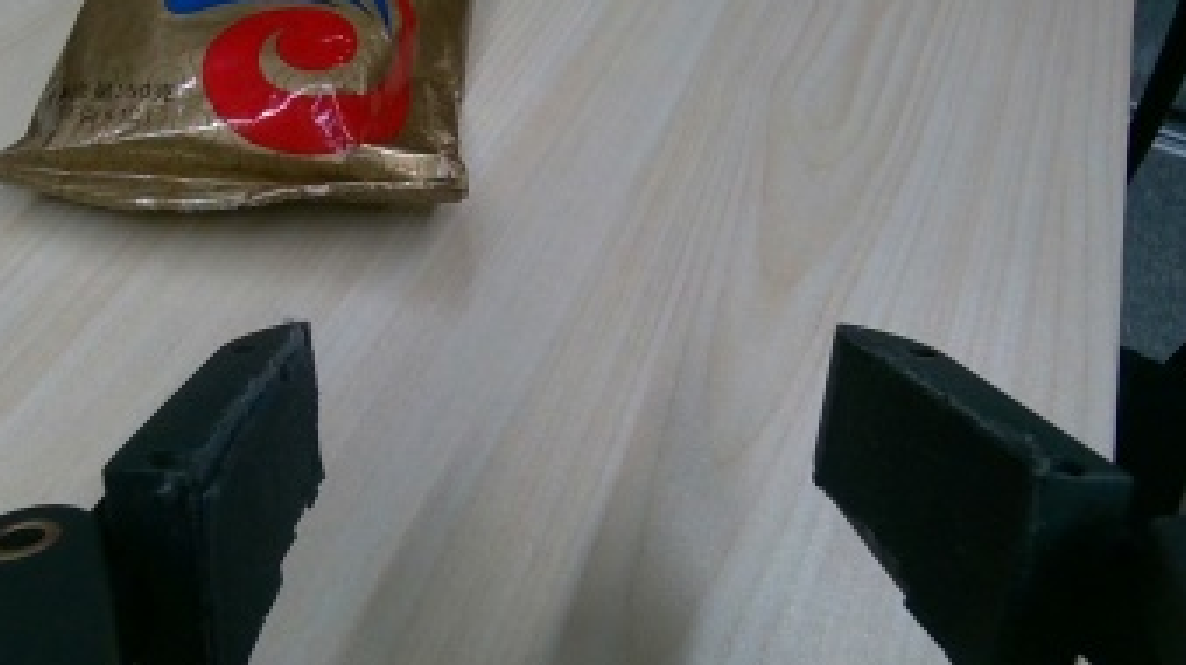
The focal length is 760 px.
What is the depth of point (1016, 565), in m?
0.064
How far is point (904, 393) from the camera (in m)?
0.079
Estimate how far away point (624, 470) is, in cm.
13.7
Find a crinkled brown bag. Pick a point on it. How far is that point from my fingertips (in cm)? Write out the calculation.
Where the fingertips would meet: at (572, 369), depth ≈ 11.2 cm
Crinkled brown bag: at (253, 89), depth ≈ 15.0 cm
Ahead = object depth − fingertip depth = 15.0 − 11.2 = 3.8 cm
Right of the fingertips ≈ -6.0 cm
Down from the fingertips ≈ -5.3 cm
Distance = √(ahead² + right² + down²) = √(3.8² + (-6.0)² + (-5.3)²) = 8.9 cm
